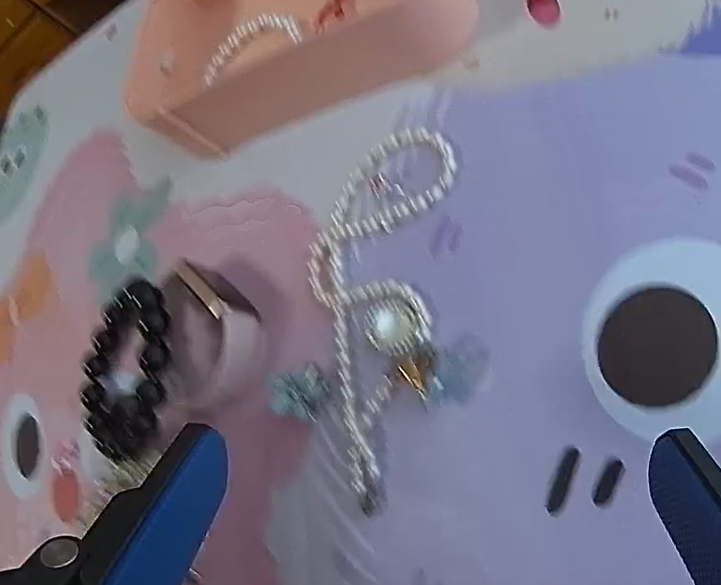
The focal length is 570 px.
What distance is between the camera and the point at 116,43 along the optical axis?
39.5cm

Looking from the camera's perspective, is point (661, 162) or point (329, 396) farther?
point (329, 396)

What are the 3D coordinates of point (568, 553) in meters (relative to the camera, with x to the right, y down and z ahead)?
(0.064, 0.085, 0.160)

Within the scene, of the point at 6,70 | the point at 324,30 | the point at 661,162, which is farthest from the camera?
the point at 6,70

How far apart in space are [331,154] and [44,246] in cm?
24.2

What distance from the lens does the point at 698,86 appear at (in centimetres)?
17.6

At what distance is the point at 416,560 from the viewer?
0.184 metres

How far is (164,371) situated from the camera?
229 millimetres

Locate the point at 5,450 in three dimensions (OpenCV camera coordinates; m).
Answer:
(-0.254, 0.109, 0.333)

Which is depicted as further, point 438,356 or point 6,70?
point 6,70

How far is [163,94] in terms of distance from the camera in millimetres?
287

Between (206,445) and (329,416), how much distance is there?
0.109m

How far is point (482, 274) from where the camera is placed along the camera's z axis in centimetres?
20.0

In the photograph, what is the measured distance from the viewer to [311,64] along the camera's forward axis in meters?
0.225

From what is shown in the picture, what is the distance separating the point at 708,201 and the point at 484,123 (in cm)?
9.3

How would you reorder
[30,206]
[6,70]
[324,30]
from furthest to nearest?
[6,70] → [30,206] → [324,30]

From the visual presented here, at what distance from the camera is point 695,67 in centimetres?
17.8

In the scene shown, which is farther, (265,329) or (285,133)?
(285,133)

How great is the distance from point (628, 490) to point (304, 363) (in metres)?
0.131

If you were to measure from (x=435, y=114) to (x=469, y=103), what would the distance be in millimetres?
15

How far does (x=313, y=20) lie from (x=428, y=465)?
229 millimetres

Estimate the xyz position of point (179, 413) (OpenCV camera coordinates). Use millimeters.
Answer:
(-85, 55, 250)

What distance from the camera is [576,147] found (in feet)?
0.638
